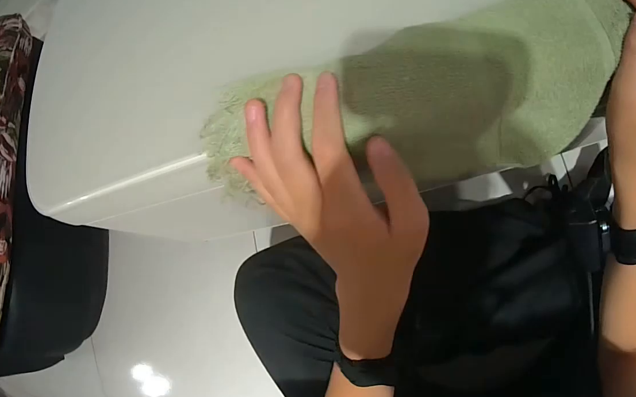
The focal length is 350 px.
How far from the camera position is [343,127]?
0.653 ft

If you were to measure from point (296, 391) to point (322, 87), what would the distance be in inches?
15.40

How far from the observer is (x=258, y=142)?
0.677 ft

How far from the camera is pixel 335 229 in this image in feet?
0.703

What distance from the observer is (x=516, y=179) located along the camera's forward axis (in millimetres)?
548

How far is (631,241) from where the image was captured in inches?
8.39

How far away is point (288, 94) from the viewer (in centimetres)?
20.2

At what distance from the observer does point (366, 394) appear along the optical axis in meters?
0.313

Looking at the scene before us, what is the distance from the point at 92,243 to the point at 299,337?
652 mm

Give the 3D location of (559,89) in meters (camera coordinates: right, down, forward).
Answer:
(0.157, -0.067, 0.181)

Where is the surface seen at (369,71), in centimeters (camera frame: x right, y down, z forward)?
(2.9, -7.1, 18.7)

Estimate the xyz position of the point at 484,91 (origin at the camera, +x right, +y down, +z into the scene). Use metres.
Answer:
(0.098, -0.061, 0.183)

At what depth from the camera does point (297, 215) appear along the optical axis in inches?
8.77

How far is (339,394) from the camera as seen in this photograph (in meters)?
0.325
